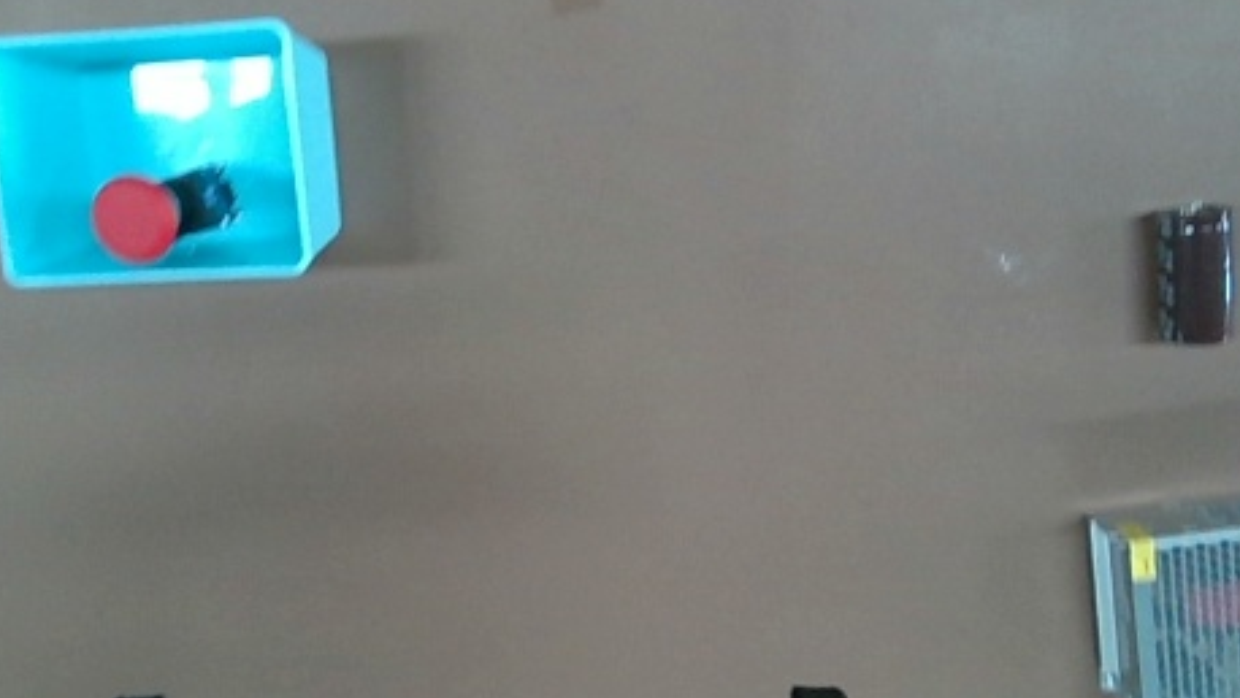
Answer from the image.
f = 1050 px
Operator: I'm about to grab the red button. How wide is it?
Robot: roughly 3.7cm
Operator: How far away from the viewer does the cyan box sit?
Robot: 52.7cm from the camera.
